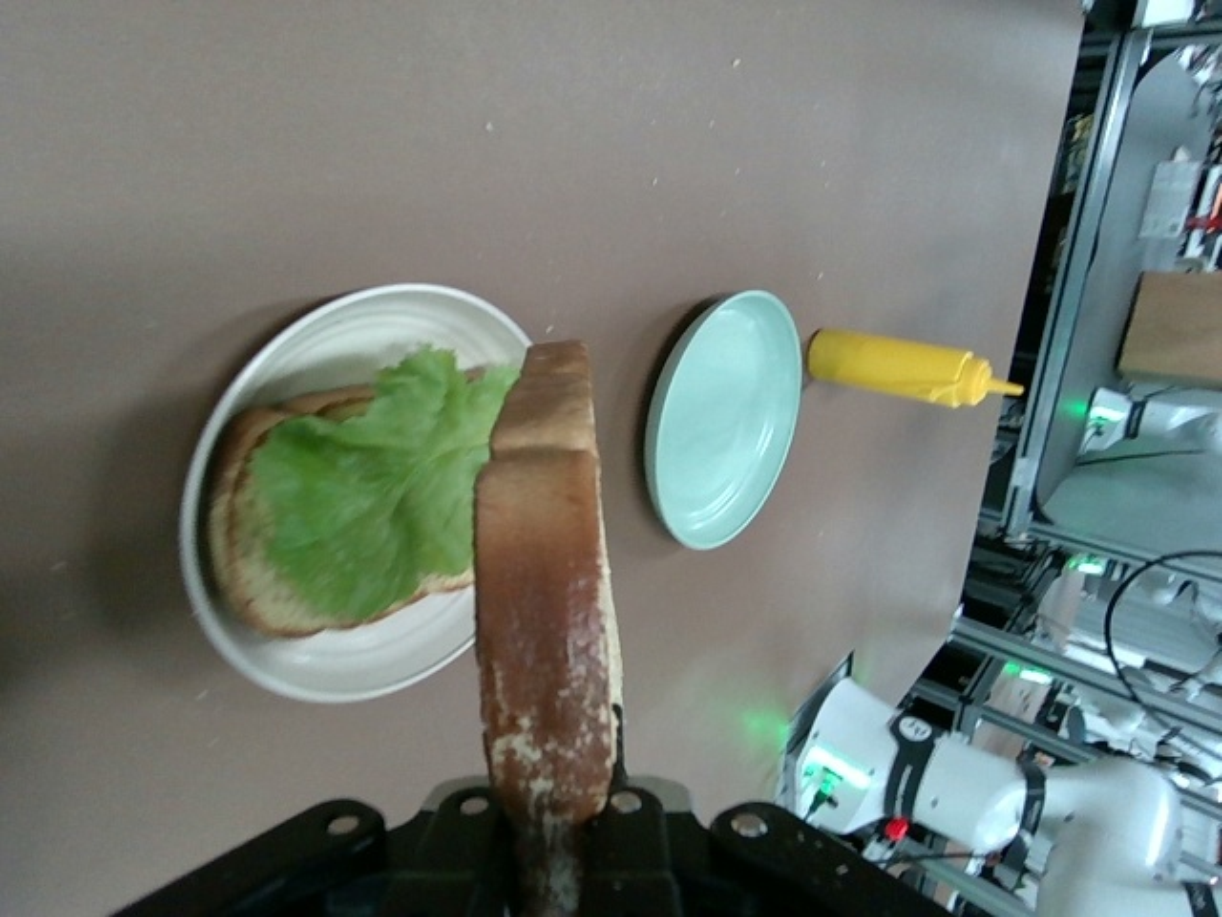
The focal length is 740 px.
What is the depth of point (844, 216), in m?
0.688
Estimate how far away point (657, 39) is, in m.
0.439
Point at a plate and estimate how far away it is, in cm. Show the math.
Location: (722, 409)
Edges: (690, 547), (754, 291)
Apparent size = √((754 - 690)² + (547 - 291)²) = 264 px
Actual size ≈ 20.0 cm
Distance from the camera = focal length · actual size / apparent size = 740 · 20.0 / 264 = 56.1 cm
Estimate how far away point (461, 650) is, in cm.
40.3
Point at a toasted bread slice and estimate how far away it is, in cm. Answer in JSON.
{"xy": [256, 591], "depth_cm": 30.7}
